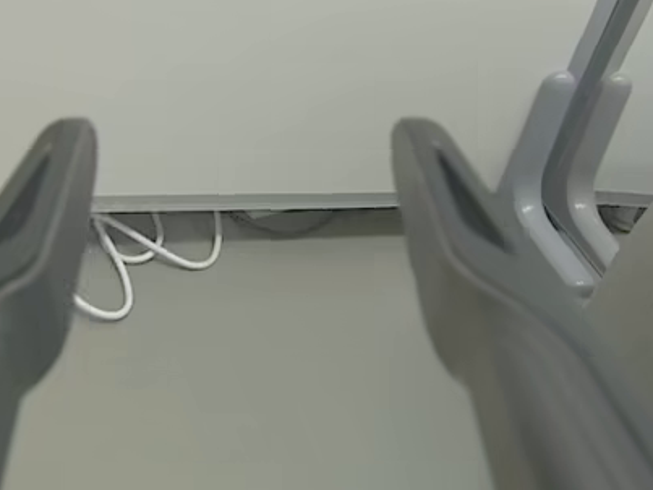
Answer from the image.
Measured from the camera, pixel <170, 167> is 76.9 centimeters away.
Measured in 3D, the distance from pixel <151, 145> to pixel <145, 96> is 5.6 centimeters.
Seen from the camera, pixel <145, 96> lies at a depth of 70.6 centimeters.
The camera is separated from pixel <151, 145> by 74.6 centimeters.
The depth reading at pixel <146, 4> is 64.5 centimeters.
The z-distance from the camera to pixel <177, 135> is 74.7 centimeters.
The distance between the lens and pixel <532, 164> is 92.1 centimeters.
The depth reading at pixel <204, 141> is 76.3 centimeters.
